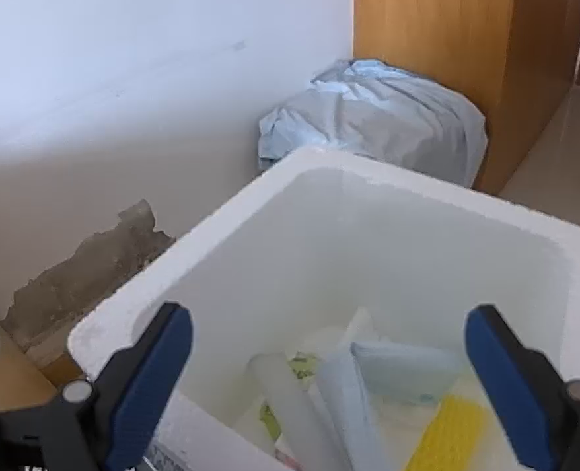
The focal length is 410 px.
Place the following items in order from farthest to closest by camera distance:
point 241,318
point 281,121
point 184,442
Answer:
point 281,121 → point 241,318 → point 184,442

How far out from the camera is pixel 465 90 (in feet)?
3.855

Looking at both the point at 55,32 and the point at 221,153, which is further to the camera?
the point at 221,153

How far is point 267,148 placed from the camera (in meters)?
1.200

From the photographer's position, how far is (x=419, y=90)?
119.3 centimetres

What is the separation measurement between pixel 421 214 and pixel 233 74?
3.360 ft

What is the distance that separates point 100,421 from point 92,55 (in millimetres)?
931

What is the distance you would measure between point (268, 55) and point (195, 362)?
1.135m

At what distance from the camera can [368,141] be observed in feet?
3.369

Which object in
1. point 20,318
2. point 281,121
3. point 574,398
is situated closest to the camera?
point 574,398

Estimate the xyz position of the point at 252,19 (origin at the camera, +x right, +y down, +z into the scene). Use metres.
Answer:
(-0.118, -0.612, 1.037)

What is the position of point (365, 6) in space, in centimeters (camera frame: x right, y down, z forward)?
(25.9, -81.4, 126.2)

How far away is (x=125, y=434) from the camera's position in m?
0.072

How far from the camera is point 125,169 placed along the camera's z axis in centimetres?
98.5

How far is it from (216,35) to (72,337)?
3.382 feet

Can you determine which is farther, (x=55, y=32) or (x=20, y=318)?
(x=20, y=318)

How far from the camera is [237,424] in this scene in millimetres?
237

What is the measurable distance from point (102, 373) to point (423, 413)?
8.19 inches

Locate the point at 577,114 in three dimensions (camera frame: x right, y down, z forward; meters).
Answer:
(2.040, -0.831, 2.260)

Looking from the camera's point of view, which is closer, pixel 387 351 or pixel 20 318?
pixel 387 351

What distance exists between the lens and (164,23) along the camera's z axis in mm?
864

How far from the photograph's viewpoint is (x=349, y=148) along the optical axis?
1.013 m

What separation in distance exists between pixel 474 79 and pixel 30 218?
134.4 cm
